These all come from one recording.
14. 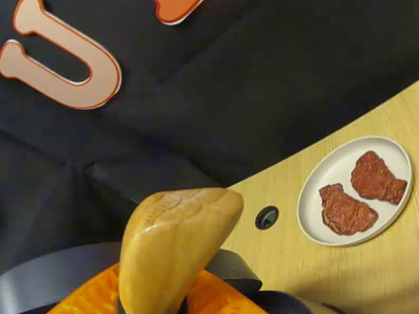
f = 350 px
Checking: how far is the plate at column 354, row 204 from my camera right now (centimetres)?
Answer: 53.3 centimetres
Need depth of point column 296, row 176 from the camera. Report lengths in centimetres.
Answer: 74.3 centimetres
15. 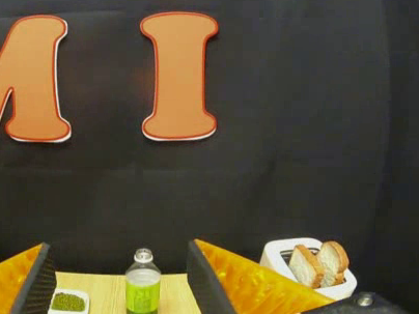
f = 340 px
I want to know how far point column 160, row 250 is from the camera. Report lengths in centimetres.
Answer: 82.7 centimetres
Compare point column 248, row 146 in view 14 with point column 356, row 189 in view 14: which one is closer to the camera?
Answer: Point column 356, row 189 in view 14
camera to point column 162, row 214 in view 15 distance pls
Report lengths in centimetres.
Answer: 80.1 centimetres
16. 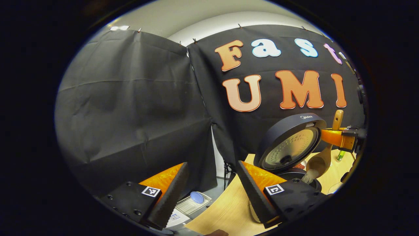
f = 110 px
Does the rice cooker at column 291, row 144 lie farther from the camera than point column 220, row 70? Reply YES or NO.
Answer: NO
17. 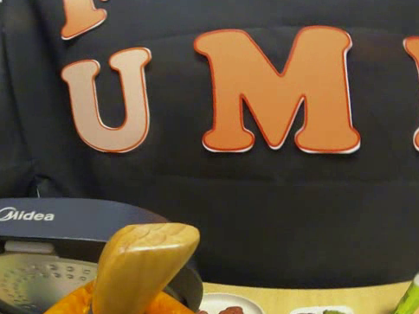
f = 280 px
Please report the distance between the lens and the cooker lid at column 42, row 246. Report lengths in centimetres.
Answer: 11.8 centimetres
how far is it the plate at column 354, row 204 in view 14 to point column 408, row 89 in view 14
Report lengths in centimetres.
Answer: 28.5 centimetres
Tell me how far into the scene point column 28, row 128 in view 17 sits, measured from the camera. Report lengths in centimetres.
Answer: 82.6 centimetres
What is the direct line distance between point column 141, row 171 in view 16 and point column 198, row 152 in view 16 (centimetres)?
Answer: 52.9 centimetres
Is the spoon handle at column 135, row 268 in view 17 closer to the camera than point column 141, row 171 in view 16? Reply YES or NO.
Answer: YES
